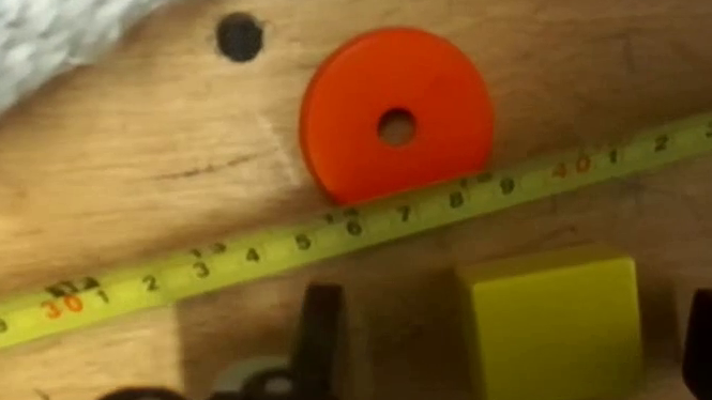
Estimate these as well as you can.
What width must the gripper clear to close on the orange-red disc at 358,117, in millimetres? 36 millimetres
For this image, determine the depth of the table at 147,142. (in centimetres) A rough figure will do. 15 centimetres
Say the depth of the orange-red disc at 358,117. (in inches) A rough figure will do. 6 inches
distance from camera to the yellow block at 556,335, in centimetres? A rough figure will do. 15 centimetres
